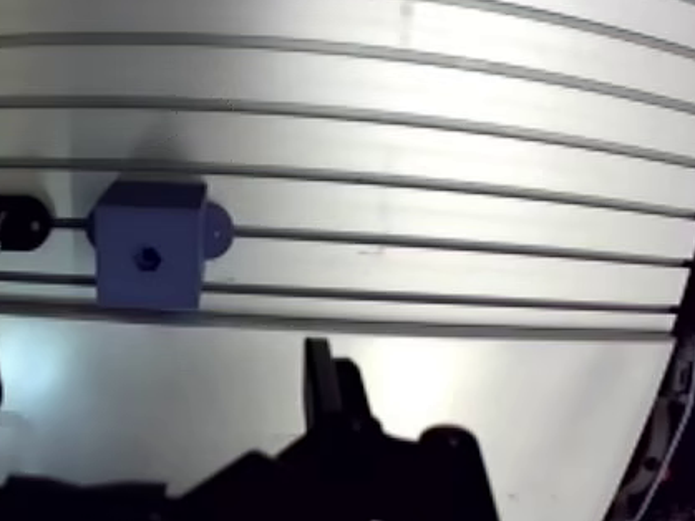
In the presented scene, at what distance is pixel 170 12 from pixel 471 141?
0.256 m

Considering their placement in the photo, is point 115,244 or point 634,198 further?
point 634,198

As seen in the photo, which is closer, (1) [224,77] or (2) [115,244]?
(2) [115,244]

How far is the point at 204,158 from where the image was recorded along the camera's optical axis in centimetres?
47.7

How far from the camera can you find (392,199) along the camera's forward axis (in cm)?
51.2

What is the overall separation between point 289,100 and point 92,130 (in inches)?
6.07

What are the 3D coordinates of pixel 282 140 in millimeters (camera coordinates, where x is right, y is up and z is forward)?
(-49, 92, 481)

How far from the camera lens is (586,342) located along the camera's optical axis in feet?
1.890

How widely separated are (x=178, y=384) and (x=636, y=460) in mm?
510

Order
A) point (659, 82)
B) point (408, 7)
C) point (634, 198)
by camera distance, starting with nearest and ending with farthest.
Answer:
point (408, 7) < point (659, 82) < point (634, 198)

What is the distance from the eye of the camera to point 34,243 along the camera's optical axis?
1.534 feet

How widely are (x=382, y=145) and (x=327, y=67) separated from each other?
0.075 m

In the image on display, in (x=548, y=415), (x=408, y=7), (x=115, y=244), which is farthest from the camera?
(x=548, y=415)

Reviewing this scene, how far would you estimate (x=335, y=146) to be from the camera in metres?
0.489

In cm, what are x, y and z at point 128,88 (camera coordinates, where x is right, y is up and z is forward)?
(-16.3, 13.1, 44.8)

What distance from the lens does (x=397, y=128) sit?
491 millimetres

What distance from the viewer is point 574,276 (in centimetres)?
56.1

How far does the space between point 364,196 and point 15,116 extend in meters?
0.285

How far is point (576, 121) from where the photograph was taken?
0.509 meters

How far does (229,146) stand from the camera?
477mm

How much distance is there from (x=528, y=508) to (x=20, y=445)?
537 millimetres

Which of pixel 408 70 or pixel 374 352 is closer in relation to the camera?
pixel 408 70

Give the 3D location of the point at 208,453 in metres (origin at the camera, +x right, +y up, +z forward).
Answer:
(-0.128, -0.182, 0.568)
